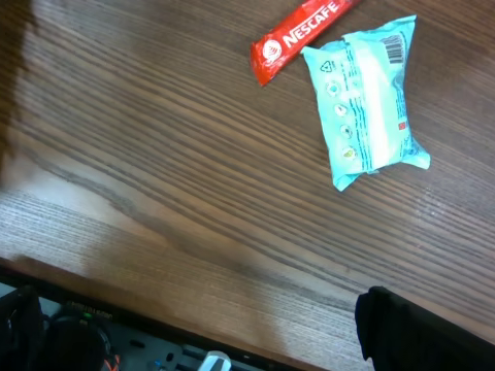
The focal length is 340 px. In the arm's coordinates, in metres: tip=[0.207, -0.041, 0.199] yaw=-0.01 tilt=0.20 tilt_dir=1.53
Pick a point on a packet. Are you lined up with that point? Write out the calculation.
Packet: pixel (358, 63)
Going straight down, the gripper lands at: (202, 163)
Offset right in the image ~ 0.114 m
Offset up in the image ~ 0.083 m
Image right, in the arm's axes = (cos(yaw), sin(yaw)) = (cos(-0.01), sin(-0.01)) = (1.000, -0.010)
Image up, in the arm's axes = (-sin(yaw), cos(yaw)) = (0.010, 1.000)
Move = offset right * image right + offset up * image up = 0.114 * (1.000, -0.010) + 0.083 * (0.010, 1.000) = (0.115, 0.082) m
New position = tip + move = (0.207, -0.041) + (0.115, 0.082) = (0.322, 0.041) m
Length of the move = sqrt(0.115**2 + 0.082**2) = 0.141 m
Lined up (within 0.02 m)? 0.141 >= 0.02, so no
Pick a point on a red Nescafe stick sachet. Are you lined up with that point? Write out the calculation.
Red Nescafe stick sachet: pixel (279, 45)
Going straight down, the gripper lands at: (202, 163)
Offset right in the image ~ 0.061 m
Offset up in the image ~ 0.099 m
Image right, in the arm's axes = (cos(yaw), sin(yaw)) = (cos(-0.01), sin(-0.01)) = (1.000, -0.010)
Image up, in the arm's axes = (-sin(yaw), cos(yaw)) = (0.010, 1.000)
Move = offset right * image right + offset up * image up = 0.061 * (1.000, -0.010) + 0.099 * (0.010, 1.000) = (0.062, 0.098) m
New position = tip + move = (0.207, -0.041) + (0.062, 0.098) = (0.269, 0.057) m
Length of the move = sqrt(0.062**2 + 0.098**2) = 0.116 m
Lined up (within 0.02 m)? 0.116 >= 0.02, so no
